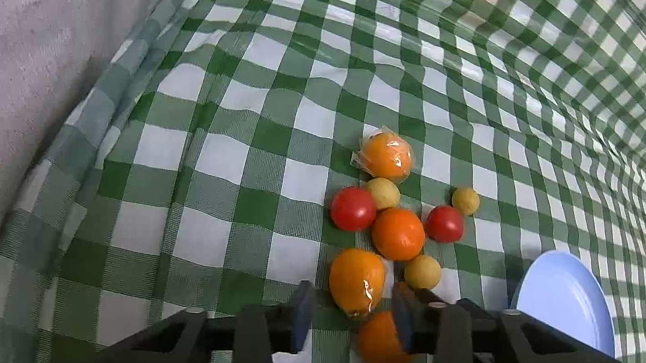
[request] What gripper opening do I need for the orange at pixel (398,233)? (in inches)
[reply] 1.5 inches
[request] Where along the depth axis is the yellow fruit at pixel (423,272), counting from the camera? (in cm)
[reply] 23.3 centimetres
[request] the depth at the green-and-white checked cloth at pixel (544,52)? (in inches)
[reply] 17.8 inches
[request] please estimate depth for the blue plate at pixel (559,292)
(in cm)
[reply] 30.4 centimetres
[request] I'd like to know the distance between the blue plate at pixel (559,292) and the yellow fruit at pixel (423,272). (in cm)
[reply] 18.9 centimetres
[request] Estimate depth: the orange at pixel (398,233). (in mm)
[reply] 232 millimetres
